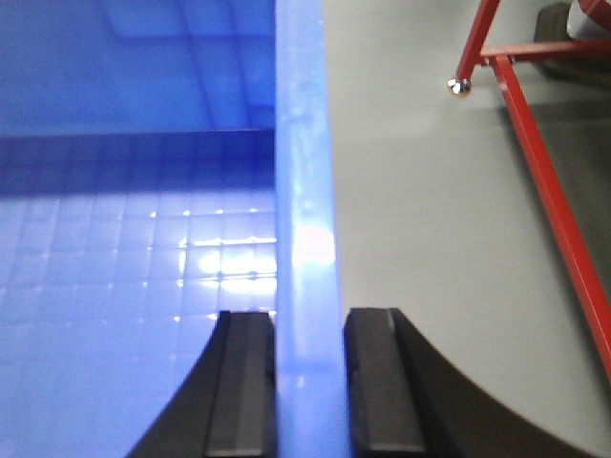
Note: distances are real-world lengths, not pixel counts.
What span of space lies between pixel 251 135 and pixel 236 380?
9.15 inches

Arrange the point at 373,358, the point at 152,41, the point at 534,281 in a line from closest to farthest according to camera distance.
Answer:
the point at 373,358 < the point at 152,41 < the point at 534,281

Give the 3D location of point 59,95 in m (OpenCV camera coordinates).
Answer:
(-0.148, -0.072, 0.287)

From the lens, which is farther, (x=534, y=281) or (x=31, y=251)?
(x=534, y=281)

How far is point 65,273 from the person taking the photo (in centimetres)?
29.3

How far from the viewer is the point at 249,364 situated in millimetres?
93

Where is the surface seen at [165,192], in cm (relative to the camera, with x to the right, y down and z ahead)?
(-8.5, -1.3, 28.7)

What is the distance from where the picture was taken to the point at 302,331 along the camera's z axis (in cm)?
10.5

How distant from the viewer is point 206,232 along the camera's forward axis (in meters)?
0.289

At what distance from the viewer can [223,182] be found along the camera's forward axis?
29.7 cm

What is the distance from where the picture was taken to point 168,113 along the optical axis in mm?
283

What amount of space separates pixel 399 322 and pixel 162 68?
0.733 ft

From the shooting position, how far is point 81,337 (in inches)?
10.45

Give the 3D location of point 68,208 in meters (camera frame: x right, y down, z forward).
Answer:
(-0.150, -0.004, 0.301)

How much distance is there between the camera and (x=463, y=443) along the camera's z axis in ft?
0.214

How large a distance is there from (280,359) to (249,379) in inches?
0.57

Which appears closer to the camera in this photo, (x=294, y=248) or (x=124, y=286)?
(x=294, y=248)

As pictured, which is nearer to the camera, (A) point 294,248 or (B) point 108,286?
(A) point 294,248

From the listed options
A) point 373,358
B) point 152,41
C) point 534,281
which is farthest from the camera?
point 534,281

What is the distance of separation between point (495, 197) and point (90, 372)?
3.858 ft

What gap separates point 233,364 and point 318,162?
0.048 m

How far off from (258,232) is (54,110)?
14.6 cm

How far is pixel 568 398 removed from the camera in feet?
3.465
